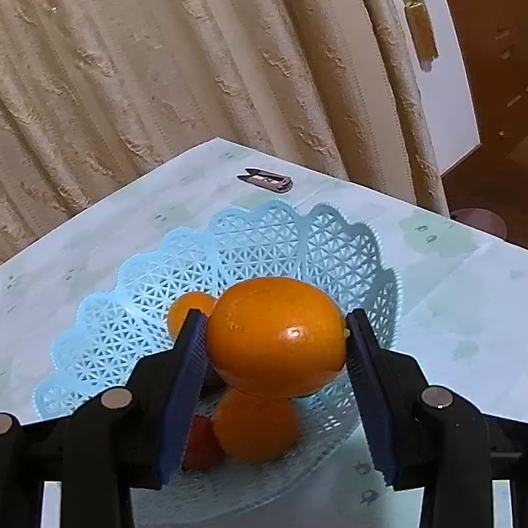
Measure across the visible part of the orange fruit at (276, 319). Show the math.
Physical size ≈ 3.6 cm
Edges: (276, 277), (276, 398)
Apparent size = 398 − 277 = 121 px
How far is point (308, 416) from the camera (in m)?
0.184
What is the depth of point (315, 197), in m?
0.375
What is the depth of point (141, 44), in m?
0.775
